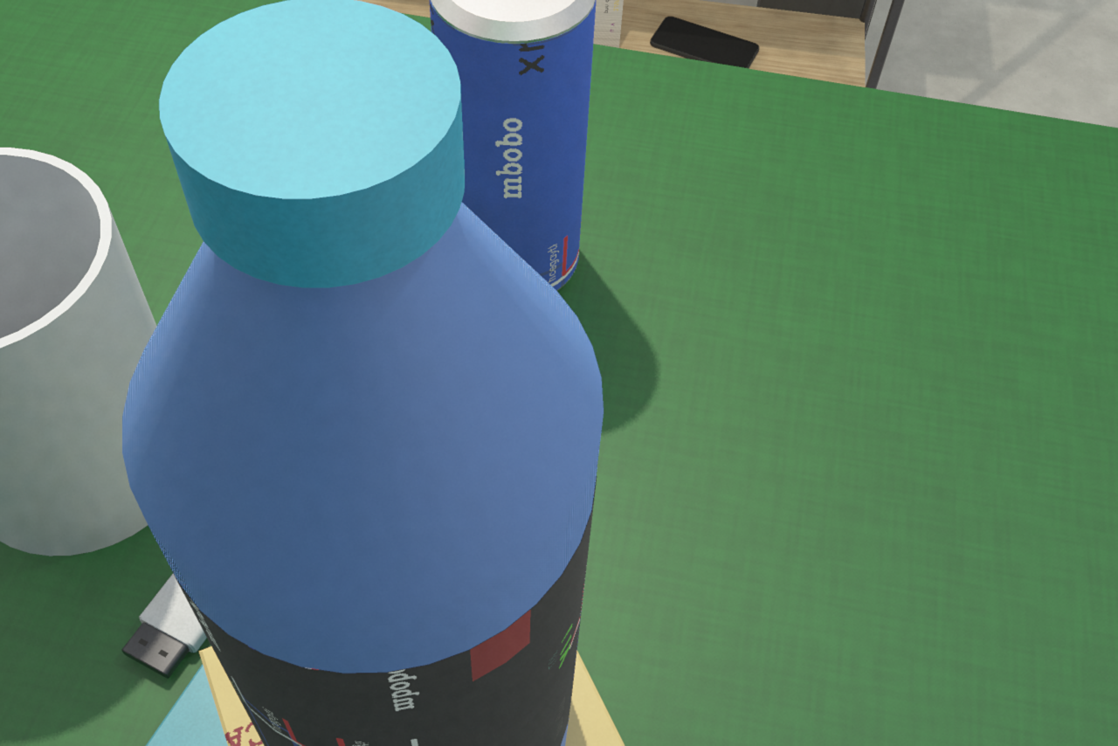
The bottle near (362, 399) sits thirteen centimetres from the camera.
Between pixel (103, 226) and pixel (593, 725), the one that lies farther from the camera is pixel (103, 226).
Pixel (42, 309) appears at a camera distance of forty centimetres.
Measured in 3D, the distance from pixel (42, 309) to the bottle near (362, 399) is thirty-two centimetres.
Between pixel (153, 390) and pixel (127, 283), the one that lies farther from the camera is pixel (127, 283).
